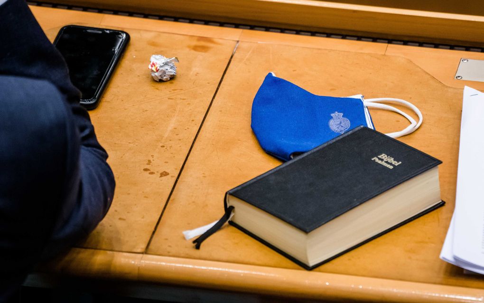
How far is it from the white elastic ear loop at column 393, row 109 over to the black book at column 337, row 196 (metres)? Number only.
0.180
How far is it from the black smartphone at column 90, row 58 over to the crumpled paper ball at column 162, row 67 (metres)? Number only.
0.082
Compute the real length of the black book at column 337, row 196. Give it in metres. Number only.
0.180
